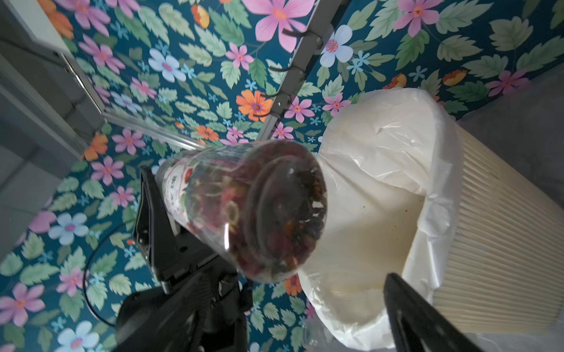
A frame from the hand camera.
Prompt: What's the as-the-crow-flies distance from the spot at x=434, y=79 to the spot at x=303, y=99?
[A] 619 millimeters
[B] 137 millimeters
[C] 291 millimeters
Response: [C] 291 millimeters

Prompt: What's the depth to the spot at x=487, y=14?
[A] 311 millimeters
[B] 577 millimeters
Response: [A] 311 millimeters

Prompt: quick q: the spot at x=434, y=79 farther from cam than the spot at x=433, y=40?
[A] No
[B] Yes
Response: [B] Yes

Prompt: Along the viewing direction, how far away is the spot at x=303, y=99?
[A] 1552 millimeters
[B] 534 millimeters
[C] 910 millimeters
[D] 2647 millimeters
Response: [B] 534 millimeters

